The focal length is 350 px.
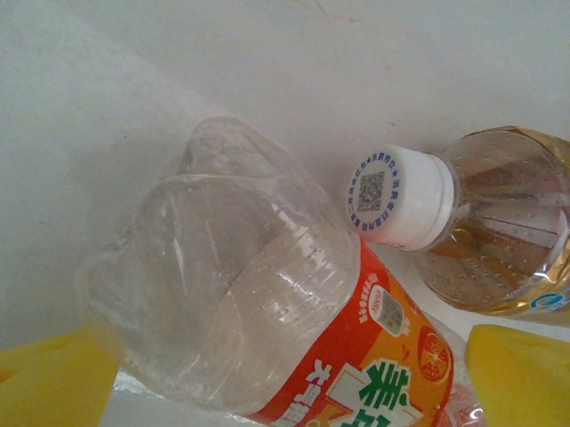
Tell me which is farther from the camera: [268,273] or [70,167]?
[70,167]

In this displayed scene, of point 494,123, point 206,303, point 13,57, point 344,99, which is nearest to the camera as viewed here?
point 206,303

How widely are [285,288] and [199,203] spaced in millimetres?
24

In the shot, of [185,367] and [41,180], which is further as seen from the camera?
[41,180]

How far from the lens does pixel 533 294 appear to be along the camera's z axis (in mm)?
99

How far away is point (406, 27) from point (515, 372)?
12.6cm

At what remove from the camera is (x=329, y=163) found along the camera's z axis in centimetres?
13.1

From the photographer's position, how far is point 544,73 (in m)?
0.174

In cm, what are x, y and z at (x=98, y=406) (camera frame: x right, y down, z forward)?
(-4.7, 4.9, 8.7)

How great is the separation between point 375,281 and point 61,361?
0.232ft

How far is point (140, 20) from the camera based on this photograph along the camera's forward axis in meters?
0.102

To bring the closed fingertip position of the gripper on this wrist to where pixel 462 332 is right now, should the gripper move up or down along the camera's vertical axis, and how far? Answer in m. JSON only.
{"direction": "down", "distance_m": 0.023}

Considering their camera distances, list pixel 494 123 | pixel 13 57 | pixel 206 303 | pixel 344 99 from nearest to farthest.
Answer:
pixel 206 303 → pixel 13 57 → pixel 344 99 → pixel 494 123

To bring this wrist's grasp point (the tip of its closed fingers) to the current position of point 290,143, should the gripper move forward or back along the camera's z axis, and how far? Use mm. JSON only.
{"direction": "forward", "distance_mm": 31}

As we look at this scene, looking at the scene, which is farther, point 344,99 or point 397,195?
point 344,99

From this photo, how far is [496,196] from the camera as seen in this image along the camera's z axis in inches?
4.08

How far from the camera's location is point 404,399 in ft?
0.267

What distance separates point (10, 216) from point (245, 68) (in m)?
0.082

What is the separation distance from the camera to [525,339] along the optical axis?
8.0cm

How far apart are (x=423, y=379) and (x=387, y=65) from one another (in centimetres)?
11.2

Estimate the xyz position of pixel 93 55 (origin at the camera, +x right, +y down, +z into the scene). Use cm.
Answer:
(-5.4, -4.5, 9.9)

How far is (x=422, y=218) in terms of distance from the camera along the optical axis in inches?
3.66

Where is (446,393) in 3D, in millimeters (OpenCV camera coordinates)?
(41, 46, 87)

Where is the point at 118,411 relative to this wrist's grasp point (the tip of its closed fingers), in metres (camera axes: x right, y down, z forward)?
(-0.055, 0.028, 0.017)

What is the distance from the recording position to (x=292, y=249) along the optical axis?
0.240ft

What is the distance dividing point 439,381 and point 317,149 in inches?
3.24

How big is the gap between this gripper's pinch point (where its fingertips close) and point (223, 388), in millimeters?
26
